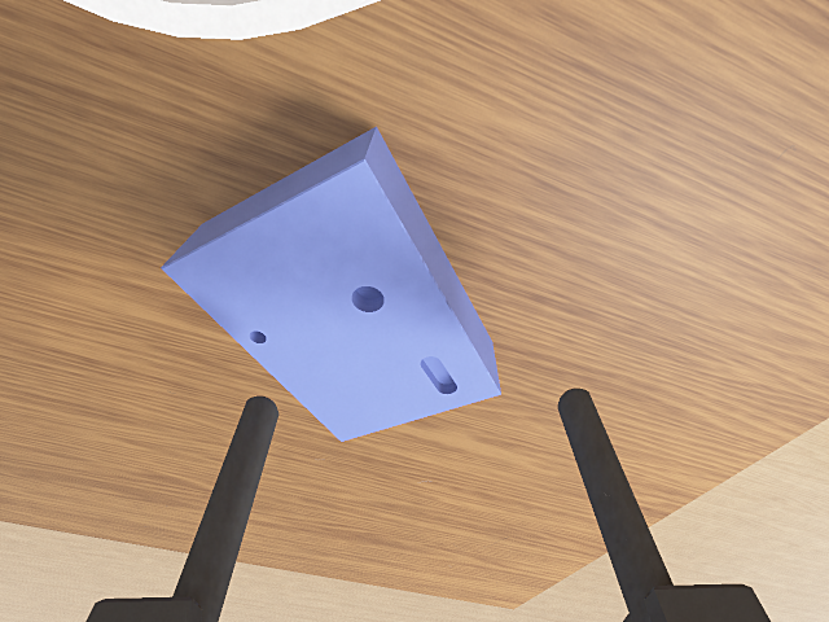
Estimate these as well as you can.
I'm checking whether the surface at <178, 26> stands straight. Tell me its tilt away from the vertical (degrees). 90
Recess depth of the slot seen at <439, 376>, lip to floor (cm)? 0.5
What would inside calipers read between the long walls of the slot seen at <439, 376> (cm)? 0.8
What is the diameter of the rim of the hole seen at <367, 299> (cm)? 1.1
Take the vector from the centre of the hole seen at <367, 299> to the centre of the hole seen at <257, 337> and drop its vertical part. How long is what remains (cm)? 4.7
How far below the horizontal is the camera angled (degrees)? 52
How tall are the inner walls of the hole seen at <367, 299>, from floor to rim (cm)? 0.8
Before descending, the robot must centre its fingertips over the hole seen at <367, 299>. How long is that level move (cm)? 2.9
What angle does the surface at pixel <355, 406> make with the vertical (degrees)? 90
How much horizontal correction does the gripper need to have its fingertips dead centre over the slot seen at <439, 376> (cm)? 1.7
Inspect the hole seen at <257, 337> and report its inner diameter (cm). 0.6
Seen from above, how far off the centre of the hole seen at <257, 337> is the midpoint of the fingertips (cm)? 6.1
